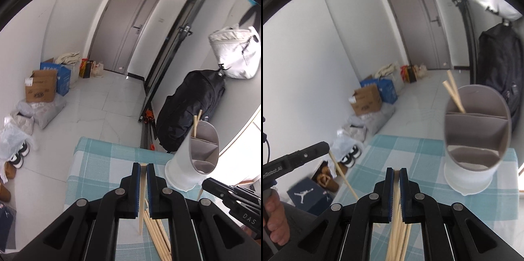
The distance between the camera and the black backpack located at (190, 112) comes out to 47.7 cm.
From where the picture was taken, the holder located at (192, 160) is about 25.6 cm away.
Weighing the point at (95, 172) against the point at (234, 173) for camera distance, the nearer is the point at (95, 172).
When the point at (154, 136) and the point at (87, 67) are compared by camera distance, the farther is the point at (87, 67).
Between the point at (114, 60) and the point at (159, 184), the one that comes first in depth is the point at (159, 184).
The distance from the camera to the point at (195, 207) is 5.6 cm.
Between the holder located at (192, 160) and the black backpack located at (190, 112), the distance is 28.8 cm.
